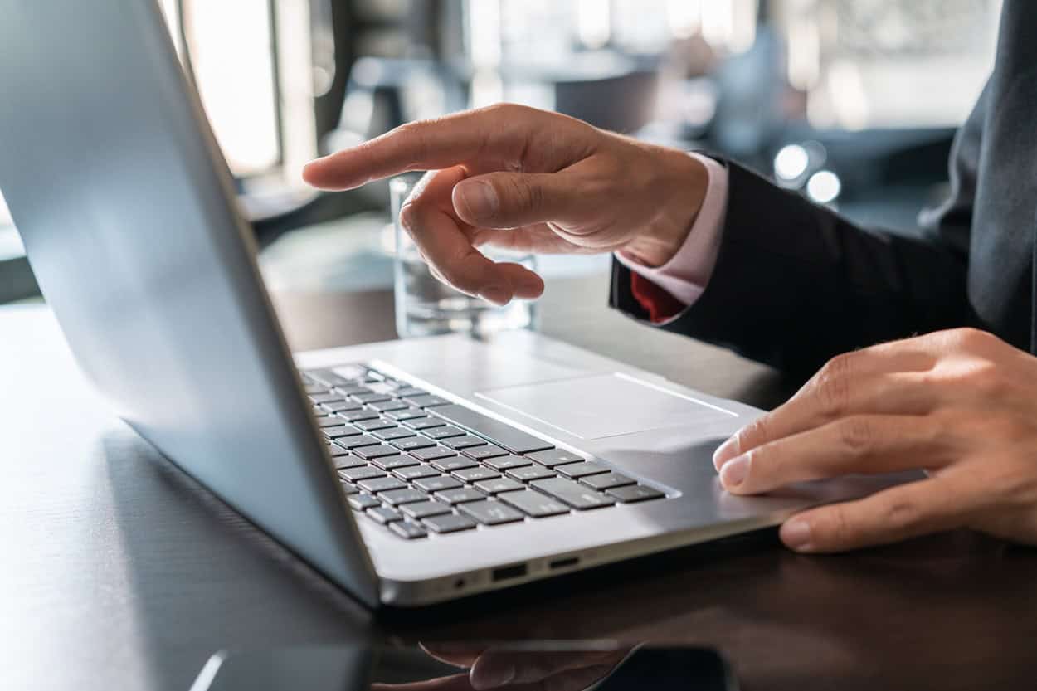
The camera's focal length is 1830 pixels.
(1) Estimate the real-world distance between the dark suit sleeve at 825,274 and the keyboard key at 492,429.
Solution: 276 mm
(2) Does the drinking glass sit beyond the 710 mm mark from the camera?
Solution: Yes
(3) Of the laptop keyboard and the pink shirt cuff at 696,244, which has the smaller depth?
Solution: The laptop keyboard
(4) Which is farther out, the dark suit sleeve at 825,274 or the keyboard key at 492,429?
Solution: The dark suit sleeve
(5) Give the depth of pixel 122,531 relative to the camera.
Solution: 697 mm
(6) Where along the depth axis is pixel 966,172, counting from the camera?
Solution: 1083 mm
(7) I want to know how far pixel 944,557 is from the camera.
Solution: 672 mm
